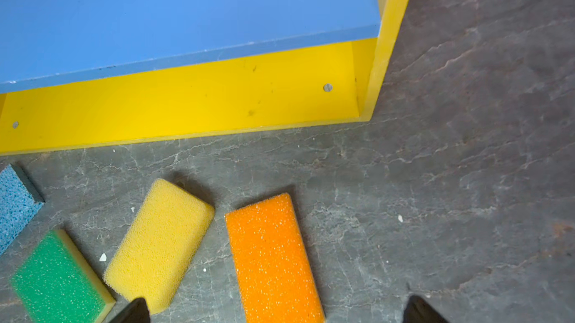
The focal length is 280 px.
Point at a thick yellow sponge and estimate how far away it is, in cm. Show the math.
Location: (148, 265)
Edge pixels: (128, 230), (188, 263)
Span in pixels = √((188 - 128)² + (263 - 230)²) = 68 px
Physical span ≈ 7.3 cm
Distance from the camera = focal length × physical span / span in pixels = 280 × 7.3 / 68 = 30.1 cm
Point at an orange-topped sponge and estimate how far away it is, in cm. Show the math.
Location: (281, 300)
Edge pixels: (237, 278), (307, 258)
Span in pixels = √((307 - 237)² + (278 - 258)²) = 73 px
Physical span ≈ 6.9 cm
Distance from the camera = focal length × physical span / span in pixels = 280 × 6.9 / 73 = 26.5 cm
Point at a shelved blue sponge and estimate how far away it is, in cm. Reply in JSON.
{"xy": [9, 203], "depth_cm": 35.2}
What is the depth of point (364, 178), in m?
0.29
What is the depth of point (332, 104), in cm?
30.2
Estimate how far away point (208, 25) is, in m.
0.19
